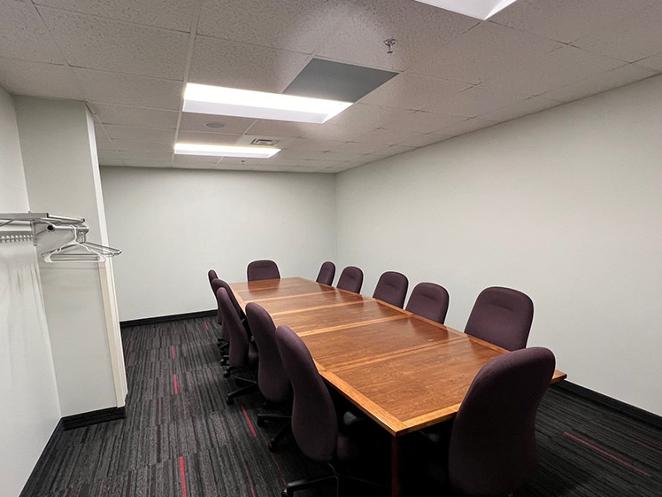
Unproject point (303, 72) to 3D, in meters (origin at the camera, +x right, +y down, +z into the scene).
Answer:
(-0.17, -1.07, 2.22)

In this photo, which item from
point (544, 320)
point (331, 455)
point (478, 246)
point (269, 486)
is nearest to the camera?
point (331, 455)

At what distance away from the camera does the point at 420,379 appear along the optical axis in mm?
1678

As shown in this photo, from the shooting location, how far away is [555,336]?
10.00ft

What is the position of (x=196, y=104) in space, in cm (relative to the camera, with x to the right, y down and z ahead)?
(-106, -111, 282)

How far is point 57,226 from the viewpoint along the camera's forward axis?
222 cm

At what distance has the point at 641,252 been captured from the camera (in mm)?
2490

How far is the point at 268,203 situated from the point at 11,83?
3911mm

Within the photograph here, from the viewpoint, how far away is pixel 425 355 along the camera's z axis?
1.99 metres

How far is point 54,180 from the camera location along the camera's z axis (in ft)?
8.22

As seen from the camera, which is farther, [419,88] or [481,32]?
[419,88]

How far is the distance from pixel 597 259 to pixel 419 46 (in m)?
2.19

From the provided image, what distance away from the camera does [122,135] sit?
3371 mm

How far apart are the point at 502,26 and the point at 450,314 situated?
3.15 m

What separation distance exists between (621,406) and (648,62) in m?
2.39

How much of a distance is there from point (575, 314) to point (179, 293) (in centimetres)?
519

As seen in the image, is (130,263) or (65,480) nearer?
(65,480)

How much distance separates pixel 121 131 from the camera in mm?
3255

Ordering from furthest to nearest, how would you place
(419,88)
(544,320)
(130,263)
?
(130,263) → (544,320) → (419,88)

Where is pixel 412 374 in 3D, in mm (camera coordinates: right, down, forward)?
(427, 665, 1744)

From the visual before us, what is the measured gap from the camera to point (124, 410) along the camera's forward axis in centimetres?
271

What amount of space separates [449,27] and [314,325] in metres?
2.01

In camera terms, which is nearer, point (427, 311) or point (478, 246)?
point (427, 311)
